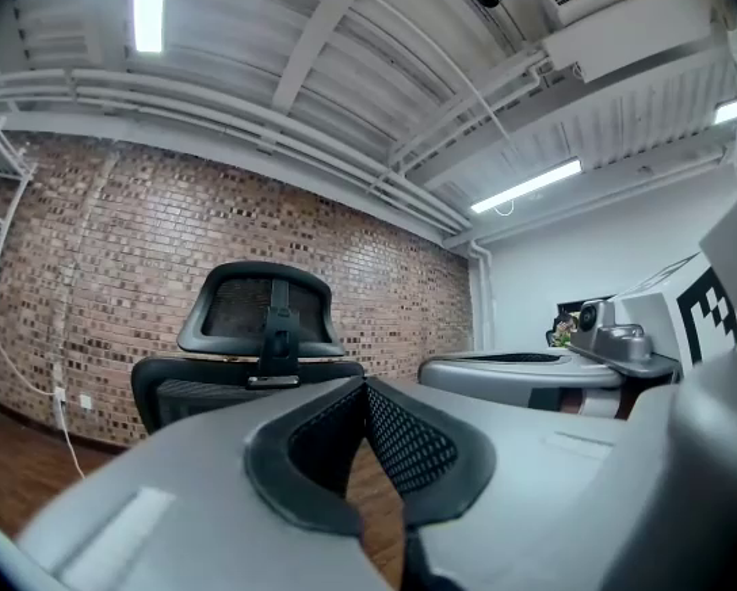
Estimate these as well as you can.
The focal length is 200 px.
By my estimate, the chair at column 258, row 343 is 0.34 m from the camera.
By my estimate, the spot at pixel column 480, row 286 is 3.24 m from the camera.
By my estimate, the spot at pixel column 193, row 239 is 1.16 m from the camera.
